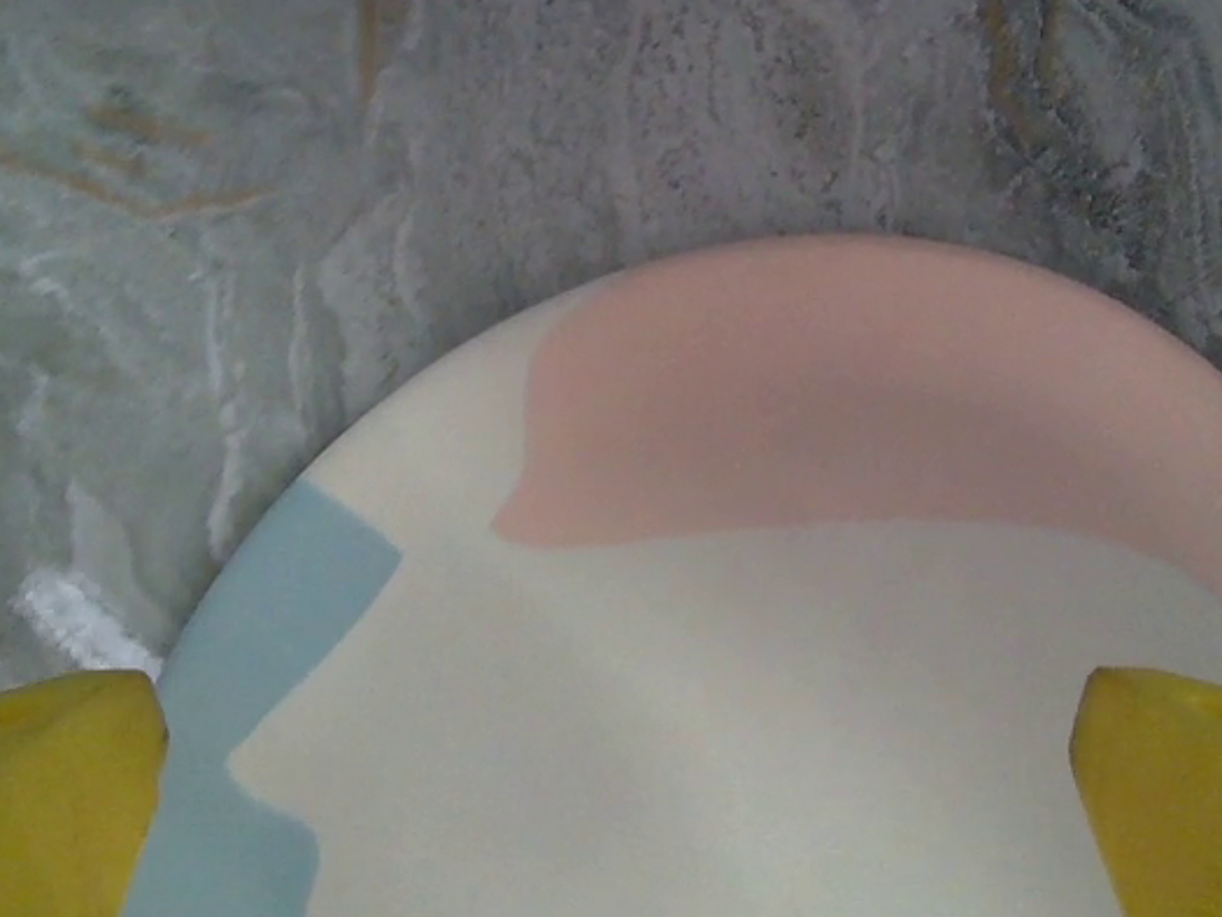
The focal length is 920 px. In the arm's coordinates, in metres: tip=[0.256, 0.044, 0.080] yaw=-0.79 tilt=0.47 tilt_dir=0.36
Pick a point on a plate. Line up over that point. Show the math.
Plate: pixel (694, 615)
Going straight down, the gripper lands at: (542, 577)
Offset right in the picture: about 0.027 m
Offset up in the picture: about -0.008 m
Picture right, in the arm's axes = (cos(yaw), sin(yaw)) = (cos(-0.79), sin(-0.79)) = (0.704, -0.710)
Picture up, in the arm's axes = (-sin(yaw), cos(yaw)) = (0.710, 0.704)
Move = offset right * picture right + offset up * picture up = 0.027 * (0.704, -0.710) + (-0.008) * (0.710, 0.704) = (0.013, -0.025) m
Target = tip + move = (0.256, 0.044) + (0.013, -0.025) = (0.269, 0.019) m
Length of the move = sqrt(0.013^2 + (-0.025)^2) = 0.028 m
Lined up already (within 0.02 m)? 0.028 >= 0.02, so no
